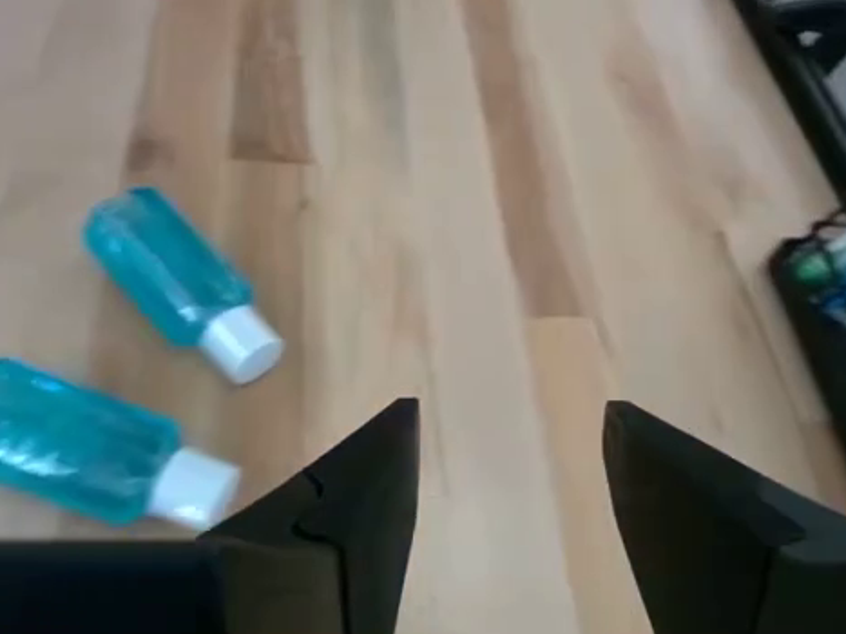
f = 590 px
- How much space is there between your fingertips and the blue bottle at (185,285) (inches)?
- 6.3 in
